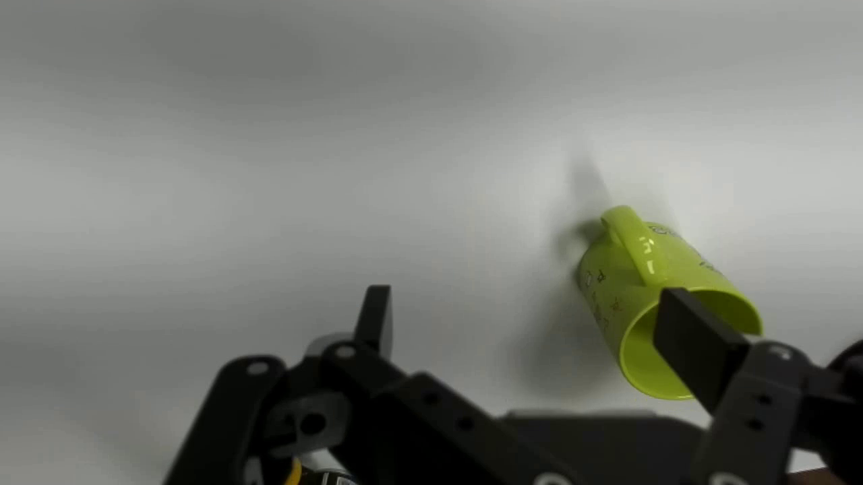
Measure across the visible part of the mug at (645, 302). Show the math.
Physical size: about 7.9 cm
Edges: (605, 339), (699, 253)
Size in the image = sqrt((699 - 605)^2 + (339 - 253)^2) = 127 px
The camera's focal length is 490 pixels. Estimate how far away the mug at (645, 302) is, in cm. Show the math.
Depth = focal length * physical size / size in the image = 490 * 7.9 / 127 = 30.5 cm
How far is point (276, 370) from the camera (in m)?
0.107
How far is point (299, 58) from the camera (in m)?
0.315
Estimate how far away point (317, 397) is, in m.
0.112
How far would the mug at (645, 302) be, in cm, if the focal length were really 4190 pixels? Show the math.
Depth = focal length * physical size / size in the image = 4190 * 7.9 / 127 = 260.6 cm
